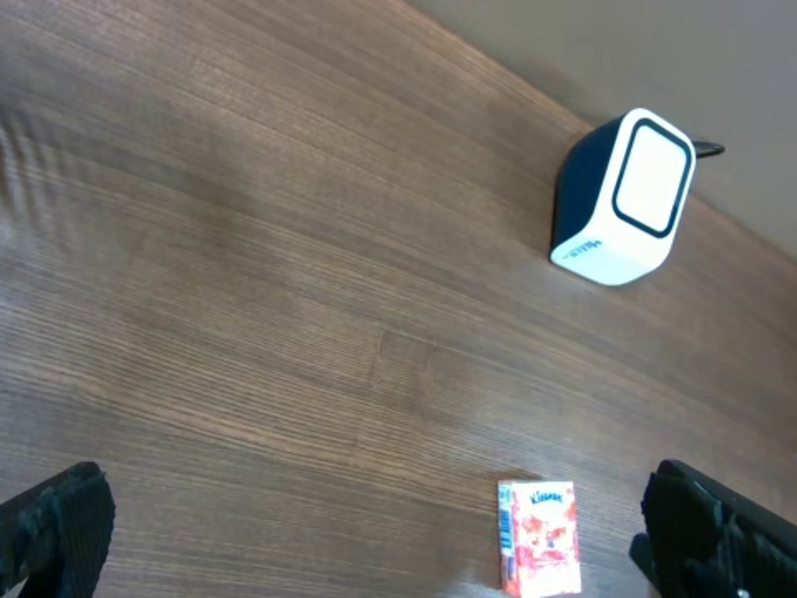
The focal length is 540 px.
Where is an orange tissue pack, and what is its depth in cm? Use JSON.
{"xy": [537, 504], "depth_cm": 38.1}
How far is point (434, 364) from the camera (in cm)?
38.7
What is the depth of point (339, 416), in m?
0.345
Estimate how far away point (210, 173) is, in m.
0.341
